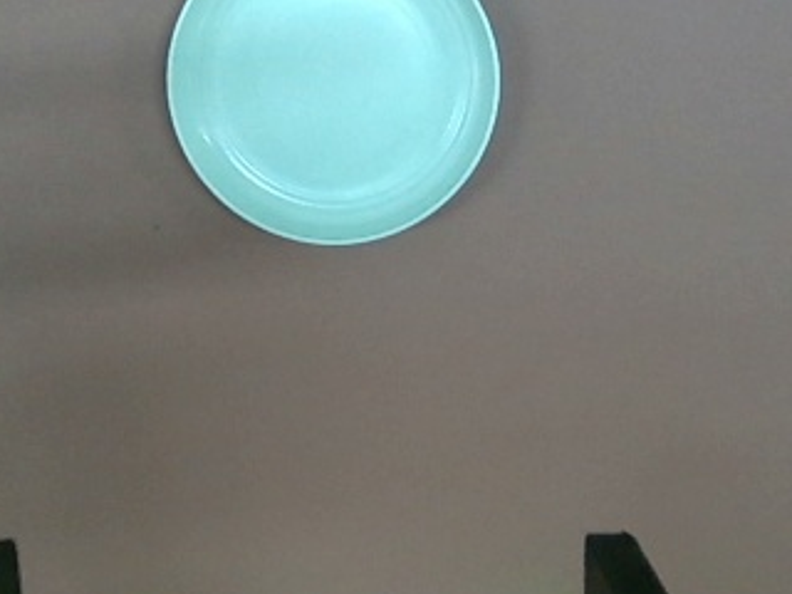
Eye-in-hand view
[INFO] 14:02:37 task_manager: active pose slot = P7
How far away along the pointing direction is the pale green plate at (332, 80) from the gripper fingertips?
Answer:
0.438 m
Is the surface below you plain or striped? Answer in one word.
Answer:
Plain
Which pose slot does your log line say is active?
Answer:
The active pose slot is P7.
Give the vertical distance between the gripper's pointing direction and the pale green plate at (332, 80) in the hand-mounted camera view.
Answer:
Up 0.069 m
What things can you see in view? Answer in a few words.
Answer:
A plate, a plain surface, two dark gripper tips
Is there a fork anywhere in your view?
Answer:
No, there is no fork in view.
